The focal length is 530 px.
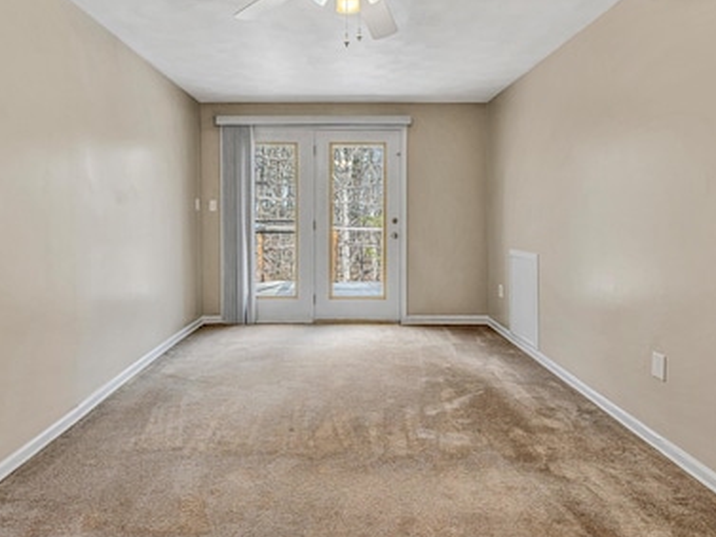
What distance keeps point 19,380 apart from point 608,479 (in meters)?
2.67

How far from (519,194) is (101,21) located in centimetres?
347

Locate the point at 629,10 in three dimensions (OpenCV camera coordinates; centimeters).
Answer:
(144, -138, 284)

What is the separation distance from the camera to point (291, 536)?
1963 mm

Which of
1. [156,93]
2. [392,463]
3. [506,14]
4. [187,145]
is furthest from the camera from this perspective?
[187,145]

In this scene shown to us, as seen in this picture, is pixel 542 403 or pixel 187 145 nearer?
pixel 542 403

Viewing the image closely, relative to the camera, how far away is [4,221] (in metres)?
2.30

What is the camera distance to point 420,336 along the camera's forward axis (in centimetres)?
512

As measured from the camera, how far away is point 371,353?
14.7 feet

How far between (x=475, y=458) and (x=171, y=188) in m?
3.35

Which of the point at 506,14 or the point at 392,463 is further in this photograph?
the point at 506,14

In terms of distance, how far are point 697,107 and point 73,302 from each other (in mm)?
3233

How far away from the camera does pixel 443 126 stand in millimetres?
5538

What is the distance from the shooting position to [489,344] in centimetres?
485

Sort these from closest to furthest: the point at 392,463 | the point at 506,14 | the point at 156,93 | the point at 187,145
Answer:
the point at 392,463 → the point at 506,14 → the point at 156,93 → the point at 187,145

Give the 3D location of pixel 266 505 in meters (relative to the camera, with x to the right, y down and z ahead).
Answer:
(-0.37, 0.93, 2.16)

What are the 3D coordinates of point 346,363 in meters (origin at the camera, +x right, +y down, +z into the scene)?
(-0.10, 0.72, 4.19)

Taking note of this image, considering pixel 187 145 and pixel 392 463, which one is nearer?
pixel 392 463

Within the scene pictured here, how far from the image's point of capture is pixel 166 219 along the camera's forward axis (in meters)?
4.46

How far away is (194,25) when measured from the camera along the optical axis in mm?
3142

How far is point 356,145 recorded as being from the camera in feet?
18.1

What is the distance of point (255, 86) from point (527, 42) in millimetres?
2352

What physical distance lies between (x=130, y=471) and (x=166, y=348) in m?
2.17
